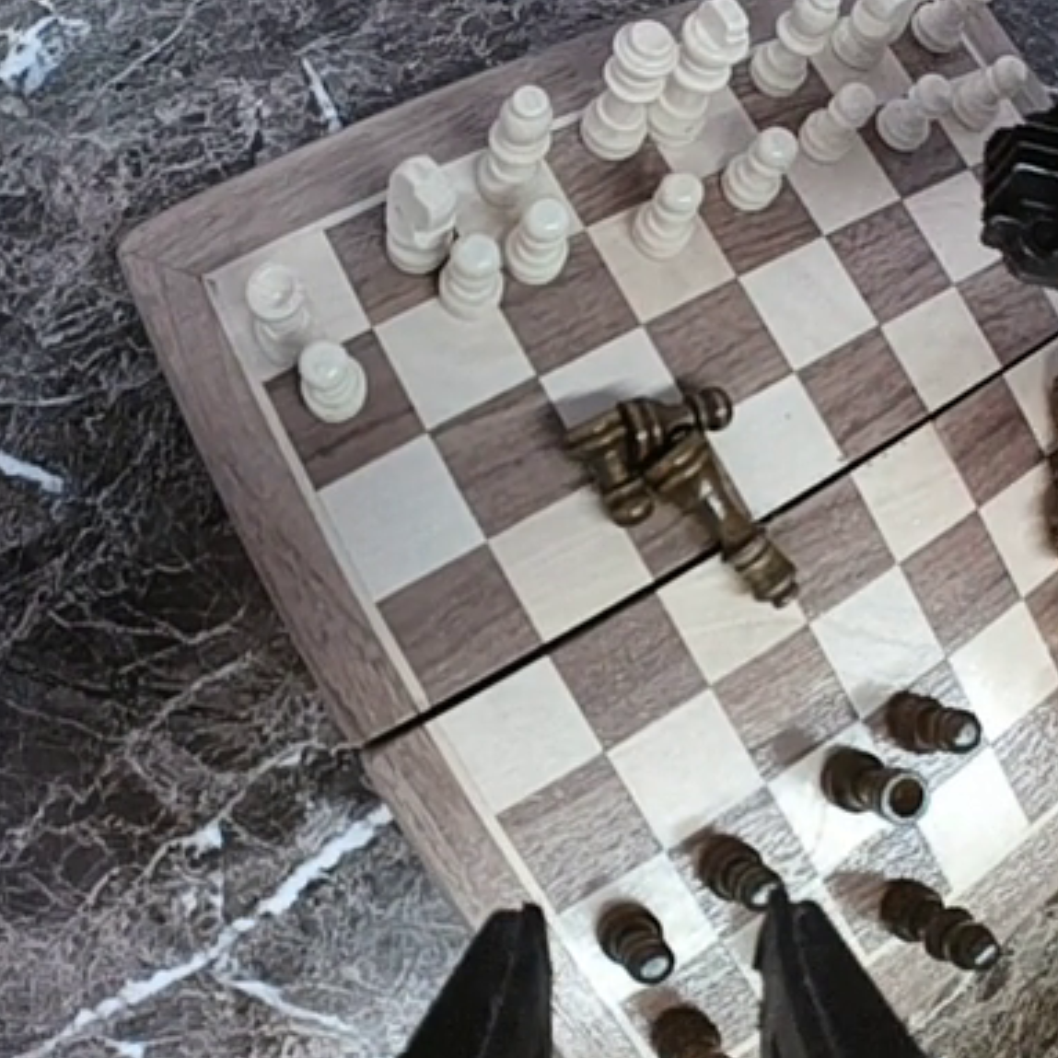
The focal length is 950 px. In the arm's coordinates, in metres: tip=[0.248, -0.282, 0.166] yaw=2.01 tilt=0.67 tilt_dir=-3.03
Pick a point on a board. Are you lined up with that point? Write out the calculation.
Board: at (426, 534)
Where the gripper would land if lowered vertically: (519, 785)
Gap right in the image ≈ -0.022 m
Gap up in the image ≈ 0.060 m
Image right, in the arm's axes = (cos(yaw), sin(yaw)) = (cos(2.01), sin(2.01)) = (-0.425, 0.905)
Image up, in the arm's axes = (-sin(yaw), cos(yaw)) = (-0.905, -0.425)
Move = gap right * image right + gap up * image up = -0.022 * (-0.425, 0.905) + 0.060 * (-0.905, -0.425) = (-0.045, -0.045) m
Goal = tip + move = (0.248, -0.282) + (-0.045, -0.045) = (0.203, -0.327) m
Distance to move = sqrt((-0.045)^2 + (-0.045)^2) = 0.064 m
Lined up (within 0.02 m)? 0.064 >= 0.02, so no
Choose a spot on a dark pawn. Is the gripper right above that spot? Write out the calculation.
Dark pawn: at (912, 910)
Where the gripper would land if lowered vertically: (519, 785)
Gap right in the image ≈ 0.100 m
Gap up in the image ≈ -0.039 m
Image right, in the arm's axes = (cos(yaw), sin(yaw)) = (cos(2.01), sin(2.01)) = (-0.425, 0.905)
Image up, in the arm's axes = (-sin(yaw), cos(yaw)) = (-0.905, -0.425)
Move = gap right * image right + gap up * image up = 0.100 * (-0.425, 0.905) + (-0.039) * (-0.905, -0.425) = (-0.007, 0.107) m
Goal = tip + move = (0.248, -0.282) + (-0.007, 0.107) = (0.241, -0.175) m
Distance to move = sqrt((-0.007)^2 + 0.107^2) = 0.107 m
Lined up (within 0.02 m)? 0.107 >= 0.02, so no
